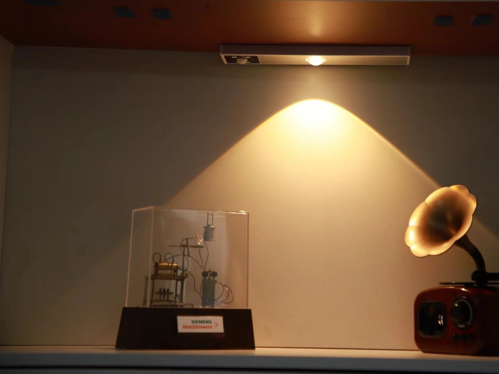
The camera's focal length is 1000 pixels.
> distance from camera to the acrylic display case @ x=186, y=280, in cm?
108.8cm
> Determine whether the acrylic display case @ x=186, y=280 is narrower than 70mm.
No
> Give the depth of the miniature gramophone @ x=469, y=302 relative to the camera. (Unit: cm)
103.6cm
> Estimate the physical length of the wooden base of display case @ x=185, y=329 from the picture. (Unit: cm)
13.8cm
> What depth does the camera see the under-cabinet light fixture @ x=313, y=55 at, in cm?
117.6cm
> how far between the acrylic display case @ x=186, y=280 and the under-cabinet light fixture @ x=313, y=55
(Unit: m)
0.303m
